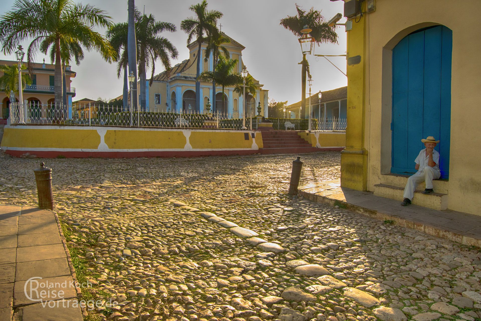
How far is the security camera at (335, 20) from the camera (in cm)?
648.4
